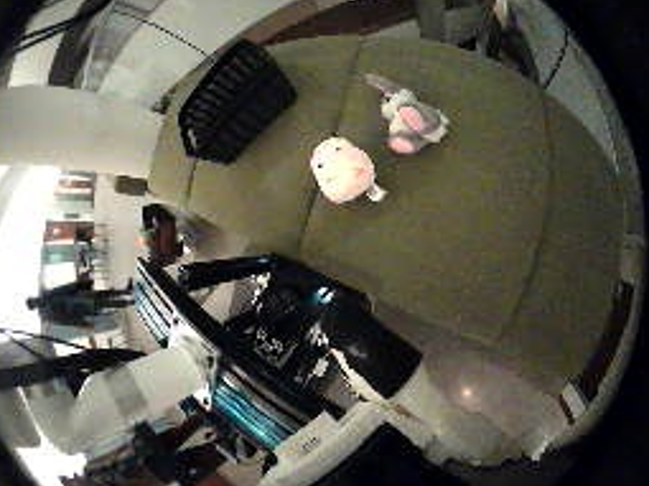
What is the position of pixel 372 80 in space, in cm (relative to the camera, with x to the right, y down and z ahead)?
(11.2, -33.2, 31.9)

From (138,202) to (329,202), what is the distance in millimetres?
3063

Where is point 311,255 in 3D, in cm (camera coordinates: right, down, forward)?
(-3.2, 3.2, 48.7)

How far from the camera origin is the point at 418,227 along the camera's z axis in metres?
0.394

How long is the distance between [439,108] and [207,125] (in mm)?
747

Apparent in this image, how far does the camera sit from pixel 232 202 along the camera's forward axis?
0.566 metres

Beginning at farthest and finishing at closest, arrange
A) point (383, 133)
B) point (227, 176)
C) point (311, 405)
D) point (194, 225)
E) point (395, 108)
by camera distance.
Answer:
point (194, 225)
point (227, 176)
point (383, 133)
point (395, 108)
point (311, 405)

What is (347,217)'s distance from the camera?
0.446 meters

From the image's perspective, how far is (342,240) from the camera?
45.3 cm

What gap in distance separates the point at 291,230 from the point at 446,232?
366 mm

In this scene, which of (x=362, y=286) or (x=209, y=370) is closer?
(x=209, y=370)

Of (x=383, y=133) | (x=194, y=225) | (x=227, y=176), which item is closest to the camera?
(x=383, y=133)

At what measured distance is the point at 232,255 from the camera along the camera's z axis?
45.45 inches

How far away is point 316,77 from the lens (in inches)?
17.81

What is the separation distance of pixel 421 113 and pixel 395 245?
262mm

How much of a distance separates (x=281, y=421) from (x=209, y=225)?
1.346 meters

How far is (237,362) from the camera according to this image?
0.232 m

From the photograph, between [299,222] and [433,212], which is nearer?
[433,212]

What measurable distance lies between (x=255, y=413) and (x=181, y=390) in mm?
125

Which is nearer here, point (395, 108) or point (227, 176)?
point (395, 108)

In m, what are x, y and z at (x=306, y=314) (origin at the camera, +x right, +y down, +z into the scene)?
(-0.034, 0.149, 0.385)

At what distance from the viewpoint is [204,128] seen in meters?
0.564

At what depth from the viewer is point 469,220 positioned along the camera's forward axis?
35.6cm
